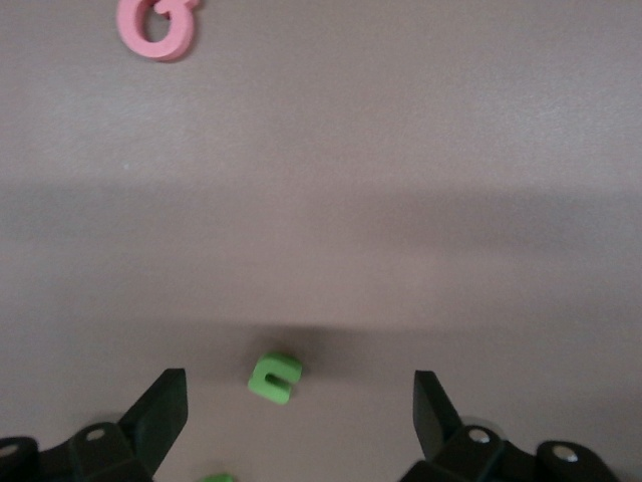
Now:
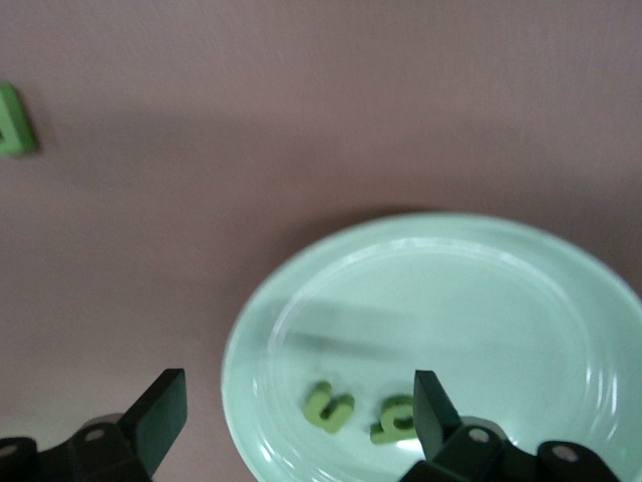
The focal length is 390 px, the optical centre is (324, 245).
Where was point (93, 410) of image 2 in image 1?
out of view
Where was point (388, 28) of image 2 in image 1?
[517, 419]
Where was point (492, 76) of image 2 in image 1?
[591, 440]
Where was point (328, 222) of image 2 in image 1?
out of view
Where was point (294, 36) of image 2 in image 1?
hidden
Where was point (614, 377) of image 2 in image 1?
out of view
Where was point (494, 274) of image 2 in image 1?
out of view
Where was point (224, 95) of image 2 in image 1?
[400, 466]
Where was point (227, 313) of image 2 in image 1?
out of view
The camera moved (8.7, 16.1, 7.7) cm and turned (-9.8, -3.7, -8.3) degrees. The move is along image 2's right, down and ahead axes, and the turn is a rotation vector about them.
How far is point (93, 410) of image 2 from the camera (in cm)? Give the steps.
In image 1: out of view, so can't triangulate
Depth by eye ≈ 24.4 cm
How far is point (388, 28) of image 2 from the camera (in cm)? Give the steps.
In image 1: (517, 419)
Lens distortion: small
Without the rotation = (517, 419) rotated by (9.8, 3.7, 8.3) degrees = (514, 375)
Shift in y = 375 − 28 = 347 px
Pixels from centre = 375 − 245 = 130 px
Depth = (focal length × move down − pixels from centre × move ahead) / shift = (390 × 16.1 − 130 × 7.7) / 347 = (6279 − 1001) / 347 = 5278 / 347 = 15.2 cm
